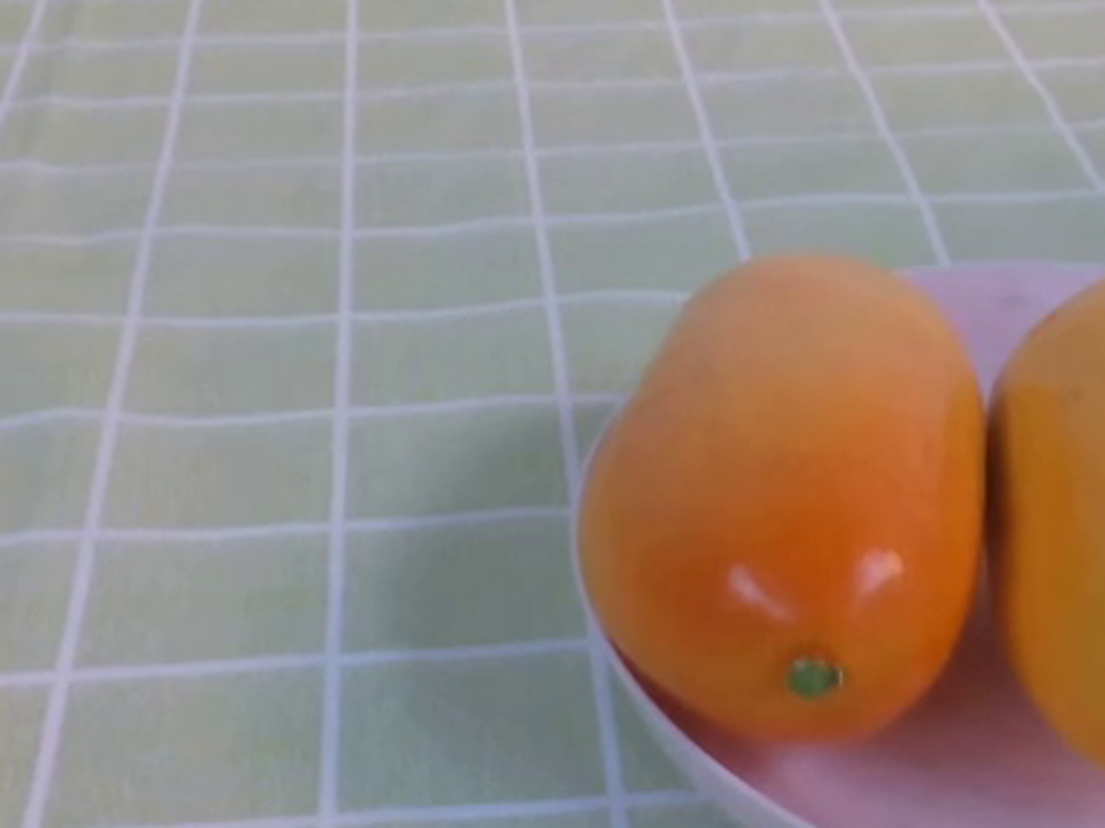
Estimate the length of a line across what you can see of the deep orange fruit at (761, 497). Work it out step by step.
Actual size ≈ 6.5 cm
Edges: (581, 497), (982, 497)
Size in the image = 982 - 581 = 401 px
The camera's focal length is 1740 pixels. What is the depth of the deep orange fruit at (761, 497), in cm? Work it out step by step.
Distance = focal length · actual size / size in the image = 1740 · 6.5 / 401 = 28.2 cm
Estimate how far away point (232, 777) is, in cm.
29.8
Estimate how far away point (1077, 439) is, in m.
0.274
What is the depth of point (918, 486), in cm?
26.2
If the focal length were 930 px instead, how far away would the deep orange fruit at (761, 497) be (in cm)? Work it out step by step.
Distance = focal length · actual size / size in the image = 930 · 6.5 / 401 = 15.1 cm
